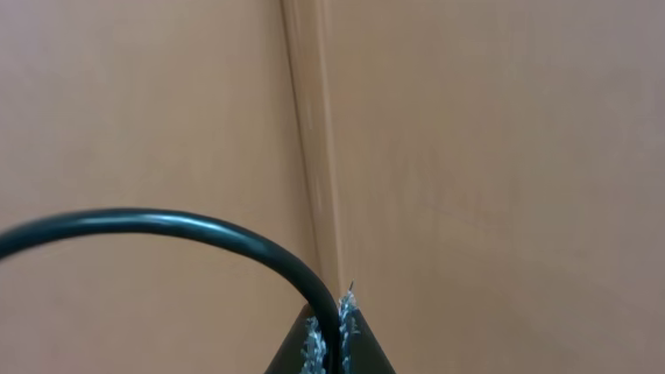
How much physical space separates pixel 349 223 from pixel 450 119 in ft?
0.631

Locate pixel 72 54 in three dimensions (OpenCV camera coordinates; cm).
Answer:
(-21.7, -11.1, 31.9)

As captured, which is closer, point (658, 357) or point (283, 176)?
point (658, 357)

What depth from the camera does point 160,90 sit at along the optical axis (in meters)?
0.375

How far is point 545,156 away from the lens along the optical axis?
0.317m

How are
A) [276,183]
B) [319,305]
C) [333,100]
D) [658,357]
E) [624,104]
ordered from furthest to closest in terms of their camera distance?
[276,183] > [333,100] > [658,357] > [624,104] > [319,305]

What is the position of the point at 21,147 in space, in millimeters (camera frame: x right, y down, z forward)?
(-247, -31, 303)

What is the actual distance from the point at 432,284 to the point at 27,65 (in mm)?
430

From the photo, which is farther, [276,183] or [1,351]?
[276,183]

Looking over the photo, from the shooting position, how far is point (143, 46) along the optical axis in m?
0.359

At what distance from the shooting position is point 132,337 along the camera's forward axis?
38.0 centimetres

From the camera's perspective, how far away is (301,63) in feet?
1.531

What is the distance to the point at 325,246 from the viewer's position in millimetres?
534

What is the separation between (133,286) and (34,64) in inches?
8.34

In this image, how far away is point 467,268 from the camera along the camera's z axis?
1.294 ft

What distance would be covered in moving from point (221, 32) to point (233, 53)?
0.96 inches

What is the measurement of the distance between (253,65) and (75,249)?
265 millimetres

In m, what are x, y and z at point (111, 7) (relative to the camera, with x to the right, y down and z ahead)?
(-0.195, -0.158, 0.335)

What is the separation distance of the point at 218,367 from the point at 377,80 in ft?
1.276

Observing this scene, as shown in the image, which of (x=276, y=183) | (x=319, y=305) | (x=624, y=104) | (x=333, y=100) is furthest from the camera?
(x=276, y=183)

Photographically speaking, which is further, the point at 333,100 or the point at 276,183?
the point at 276,183

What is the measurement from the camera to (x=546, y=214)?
330 millimetres

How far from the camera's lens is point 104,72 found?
338mm
